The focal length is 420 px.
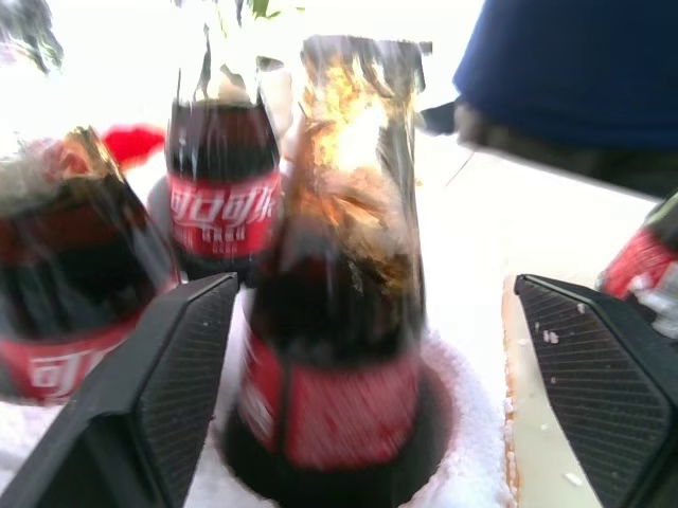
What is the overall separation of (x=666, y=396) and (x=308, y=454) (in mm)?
79

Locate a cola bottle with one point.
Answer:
(339, 319)

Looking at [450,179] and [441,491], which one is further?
[450,179]

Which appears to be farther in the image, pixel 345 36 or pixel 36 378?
pixel 36 378

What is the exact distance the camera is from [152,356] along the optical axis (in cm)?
6.3

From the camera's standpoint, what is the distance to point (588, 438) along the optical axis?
0.246 ft

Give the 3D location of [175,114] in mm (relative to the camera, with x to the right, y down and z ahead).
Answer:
(-71, -62, 182)

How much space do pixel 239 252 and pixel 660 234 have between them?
19.0 centimetres

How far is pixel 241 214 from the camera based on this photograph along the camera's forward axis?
190 millimetres

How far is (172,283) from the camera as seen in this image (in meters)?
0.145

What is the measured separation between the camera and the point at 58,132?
4.46 inches

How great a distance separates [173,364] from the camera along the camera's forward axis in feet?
0.218

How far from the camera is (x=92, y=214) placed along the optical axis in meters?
0.119

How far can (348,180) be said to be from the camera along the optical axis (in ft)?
0.300

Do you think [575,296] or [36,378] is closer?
[575,296]

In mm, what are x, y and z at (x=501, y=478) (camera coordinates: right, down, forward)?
(41, 56, 104)

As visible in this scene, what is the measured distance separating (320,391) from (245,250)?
0.111m

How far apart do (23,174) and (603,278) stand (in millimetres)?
241
